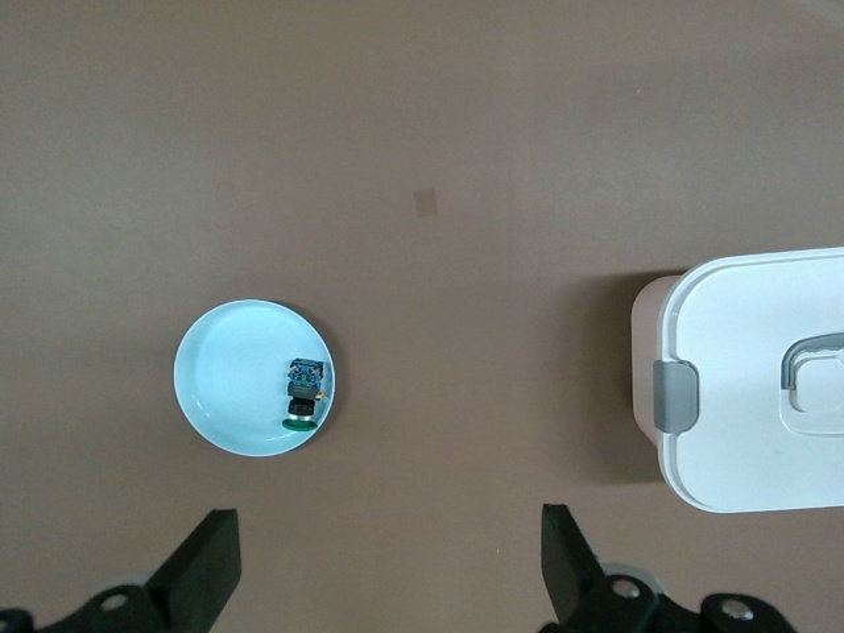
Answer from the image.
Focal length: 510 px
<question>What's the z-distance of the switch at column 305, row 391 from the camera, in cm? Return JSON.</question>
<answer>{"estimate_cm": 57.6}</answer>
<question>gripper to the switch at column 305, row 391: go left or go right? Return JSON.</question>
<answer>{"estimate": "left"}</answer>
